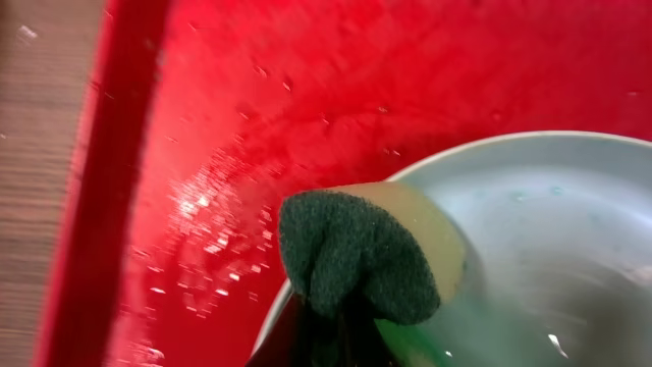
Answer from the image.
The distance between the lens and the spot at x=194, y=331 is 4.5 inches.
From the lens, the spot at x=495, y=332 is about 4.2 inches away.
From the viewpoint of this photo, the spot at x=184, y=151 is 4.8 inches away.
The distance between the lens and the spot at x=289, y=156 is 4.8 inches.
The scene depth at the spot at x=608, y=175 is 4.1 inches.
The distance between the lens and the spot at x=446, y=281 is 4.1 inches.
The estimated distance from the spot at x=184, y=151 to the spot at x=289, y=156 is 1.5 inches.
